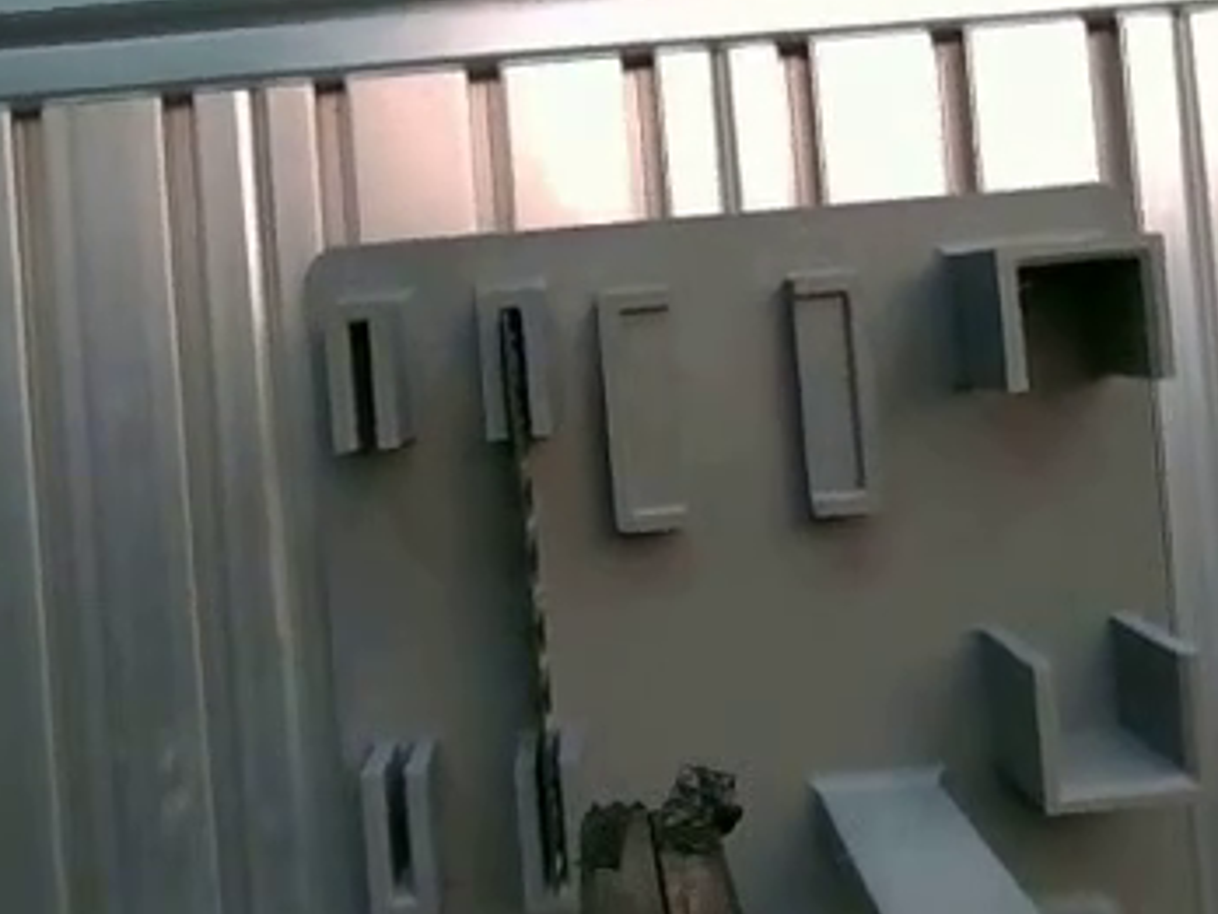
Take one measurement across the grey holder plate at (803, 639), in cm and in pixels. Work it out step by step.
Actual span ≈ 20.8 cm
Opposite edges: (335, 650), (1166, 586)
Apparent span = √((1166 - 335)² + (650 - 586)²) = 833 px
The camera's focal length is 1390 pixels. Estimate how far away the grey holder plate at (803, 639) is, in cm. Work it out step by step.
Depth = focal length × actual span / apparent span = 1390 × 20.8 / 833 = 34.7 cm
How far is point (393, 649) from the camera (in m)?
0.347
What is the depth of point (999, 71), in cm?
35.5
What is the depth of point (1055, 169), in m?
0.354
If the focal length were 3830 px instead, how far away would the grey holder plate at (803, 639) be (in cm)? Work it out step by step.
Depth = focal length × actual span / apparent span = 3830 × 20.8 / 833 = 95.6 cm
